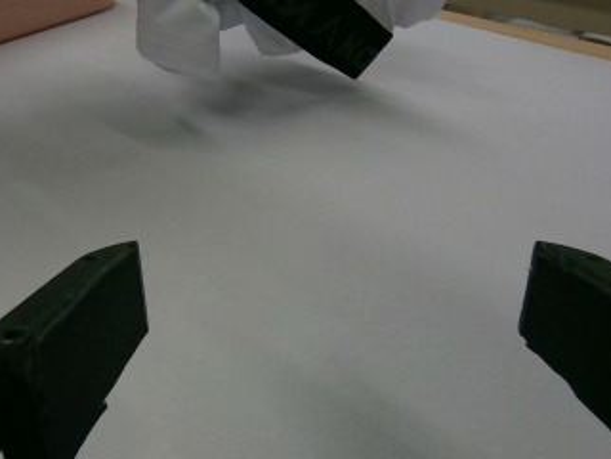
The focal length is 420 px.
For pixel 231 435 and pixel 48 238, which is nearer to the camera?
pixel 231 435

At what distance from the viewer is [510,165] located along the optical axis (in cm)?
23.2

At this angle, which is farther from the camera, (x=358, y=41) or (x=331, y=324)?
(x=358, y=41)

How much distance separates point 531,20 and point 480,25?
102.9 centimetres

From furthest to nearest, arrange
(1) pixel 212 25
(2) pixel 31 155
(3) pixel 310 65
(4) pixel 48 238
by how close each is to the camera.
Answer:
1. (3) pixel 310 65
2. (2) pixel 31 155
3. (1) pixel 212 25
4. (4) pixel 48 238

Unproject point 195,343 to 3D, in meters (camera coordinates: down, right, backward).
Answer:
(0.042, -0.040, -0.152)

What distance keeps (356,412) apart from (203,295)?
7.4cm

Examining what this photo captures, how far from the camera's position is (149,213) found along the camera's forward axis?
200mm

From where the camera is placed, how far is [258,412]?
135 millimetres

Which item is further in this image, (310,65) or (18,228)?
(310,65)

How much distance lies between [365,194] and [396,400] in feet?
0.347

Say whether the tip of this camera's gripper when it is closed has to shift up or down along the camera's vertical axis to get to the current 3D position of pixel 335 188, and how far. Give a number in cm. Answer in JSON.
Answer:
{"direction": "up", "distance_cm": 2.8}

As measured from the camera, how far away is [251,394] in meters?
0.139

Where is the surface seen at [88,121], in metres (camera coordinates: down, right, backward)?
(-0.069, -0.138, -0.259)

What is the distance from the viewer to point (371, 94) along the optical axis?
0.288 meters

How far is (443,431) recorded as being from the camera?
13.2 centimetres

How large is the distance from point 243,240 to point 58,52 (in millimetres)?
272

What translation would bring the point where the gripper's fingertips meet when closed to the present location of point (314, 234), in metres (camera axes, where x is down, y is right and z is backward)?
(-0.004, -0.002, -0.080)

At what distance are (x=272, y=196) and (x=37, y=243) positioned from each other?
11.1cm

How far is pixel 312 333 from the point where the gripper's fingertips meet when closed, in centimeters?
5.5

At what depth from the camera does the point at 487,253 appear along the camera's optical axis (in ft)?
0.612

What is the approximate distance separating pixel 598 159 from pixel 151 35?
257mm

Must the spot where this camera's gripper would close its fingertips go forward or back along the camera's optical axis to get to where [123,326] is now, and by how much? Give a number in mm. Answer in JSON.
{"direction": "back", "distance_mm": 33}

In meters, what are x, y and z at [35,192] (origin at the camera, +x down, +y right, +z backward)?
(-0.019, -0.140, -0.210)

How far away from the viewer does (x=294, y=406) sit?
0.136 meters

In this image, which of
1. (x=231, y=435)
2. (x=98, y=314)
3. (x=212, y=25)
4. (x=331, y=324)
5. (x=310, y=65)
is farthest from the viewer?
(x=310, y=65)

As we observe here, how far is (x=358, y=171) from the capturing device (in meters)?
0.227
